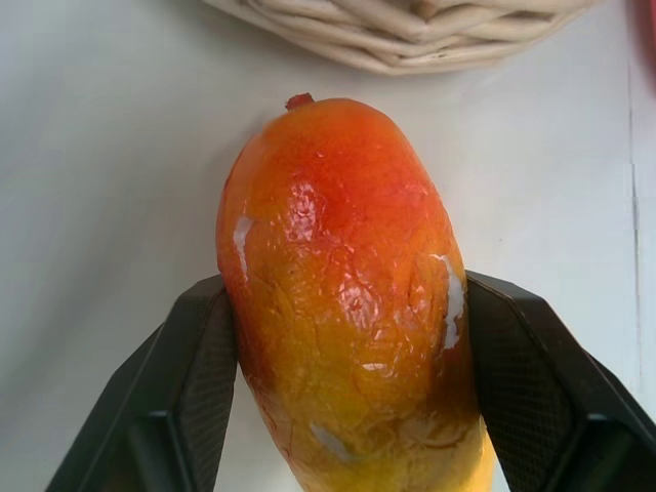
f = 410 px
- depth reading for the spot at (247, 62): 12 cm
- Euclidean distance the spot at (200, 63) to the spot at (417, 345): 10 cm
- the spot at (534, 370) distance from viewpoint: 6 cm
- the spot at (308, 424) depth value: 7 cm
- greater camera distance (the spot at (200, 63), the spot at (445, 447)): the spot at (200, 63)
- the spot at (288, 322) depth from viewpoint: 7 cm
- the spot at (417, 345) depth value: 7 cm
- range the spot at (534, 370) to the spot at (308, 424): 4 cm
